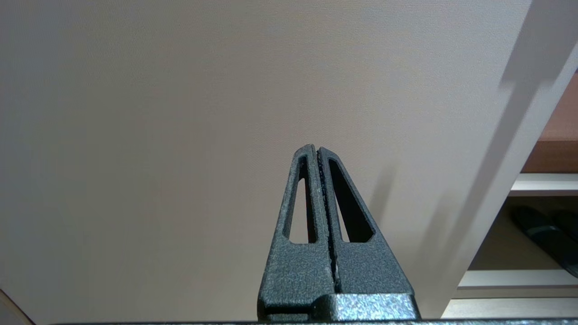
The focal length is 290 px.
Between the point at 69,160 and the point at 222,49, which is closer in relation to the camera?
the point at 222,49

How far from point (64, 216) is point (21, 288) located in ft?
0.834

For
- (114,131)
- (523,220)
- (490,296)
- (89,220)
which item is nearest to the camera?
(114,131)

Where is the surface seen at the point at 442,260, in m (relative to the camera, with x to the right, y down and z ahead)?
(0.310, 0.190, 0.590)

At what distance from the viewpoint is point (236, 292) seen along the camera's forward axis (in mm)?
626

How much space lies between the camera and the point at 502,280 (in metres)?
0.834

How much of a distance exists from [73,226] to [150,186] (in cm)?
17.5

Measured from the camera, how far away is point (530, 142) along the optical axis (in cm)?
43.9

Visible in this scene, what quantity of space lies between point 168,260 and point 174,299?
13.1 cm

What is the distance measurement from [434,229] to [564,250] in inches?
26.76

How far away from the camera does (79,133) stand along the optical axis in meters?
0.404

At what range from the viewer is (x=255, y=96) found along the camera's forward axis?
0.385 meters

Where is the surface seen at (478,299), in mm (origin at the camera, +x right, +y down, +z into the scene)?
(544, 385, 836)

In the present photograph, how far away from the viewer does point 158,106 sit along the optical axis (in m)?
0.387

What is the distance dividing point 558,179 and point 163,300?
35.44 inches

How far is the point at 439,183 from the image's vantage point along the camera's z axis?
477 mm

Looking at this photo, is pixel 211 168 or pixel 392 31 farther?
pixel 211 168

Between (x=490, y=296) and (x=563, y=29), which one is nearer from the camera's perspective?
(x=563, y=29)

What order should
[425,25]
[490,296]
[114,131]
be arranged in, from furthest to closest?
[490,296]
[114,131]
[425,25]

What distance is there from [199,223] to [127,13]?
0.326 metres

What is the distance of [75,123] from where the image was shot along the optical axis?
396 millimetres

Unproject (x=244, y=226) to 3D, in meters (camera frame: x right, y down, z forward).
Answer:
(-0.078, 0.105, 0.516)

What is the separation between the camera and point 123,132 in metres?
0.406
